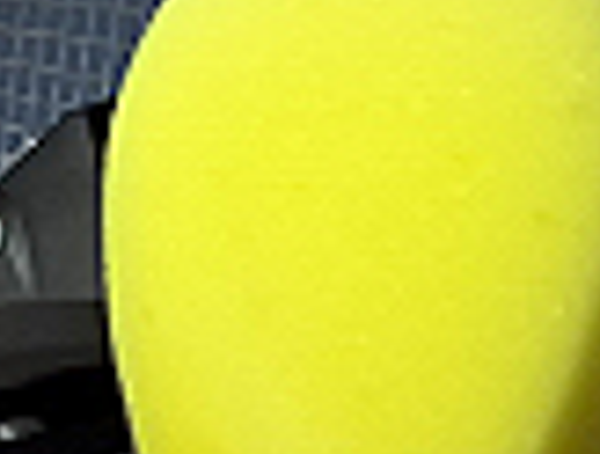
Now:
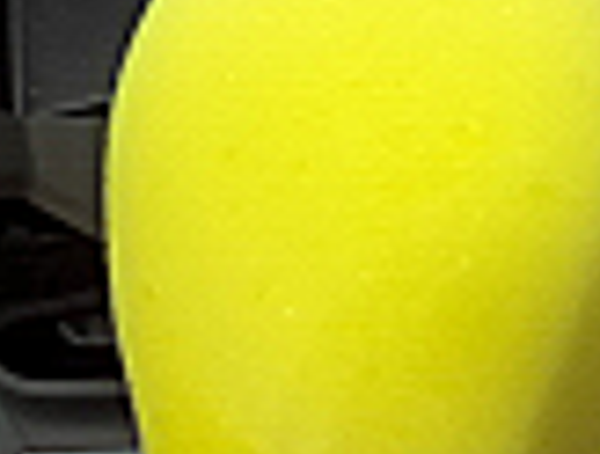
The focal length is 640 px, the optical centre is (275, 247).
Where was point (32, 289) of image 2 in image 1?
hidden
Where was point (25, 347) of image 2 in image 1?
out of view
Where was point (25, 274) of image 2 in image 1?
hidden
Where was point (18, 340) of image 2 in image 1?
out of view
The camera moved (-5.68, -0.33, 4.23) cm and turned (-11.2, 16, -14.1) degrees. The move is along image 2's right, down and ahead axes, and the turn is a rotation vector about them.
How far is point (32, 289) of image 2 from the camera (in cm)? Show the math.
In image 1: hidden, so can't triangulate
Depth ≈ 24.7 cm
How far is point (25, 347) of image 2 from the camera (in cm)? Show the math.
In image 1: out of view, so can't triangulate
Depth ≈ 45.0 cm
